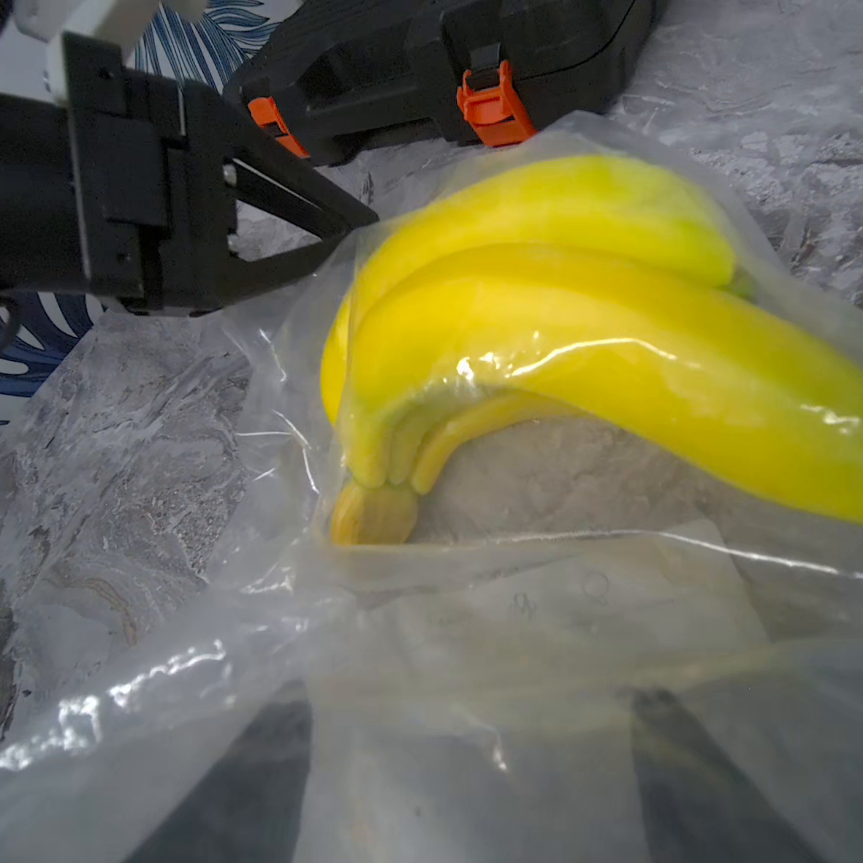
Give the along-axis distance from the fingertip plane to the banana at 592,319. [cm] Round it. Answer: 7 cm
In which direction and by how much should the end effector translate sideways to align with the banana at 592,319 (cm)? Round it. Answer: right: 3 cm
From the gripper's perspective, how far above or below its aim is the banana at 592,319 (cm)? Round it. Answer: up: 5 cm
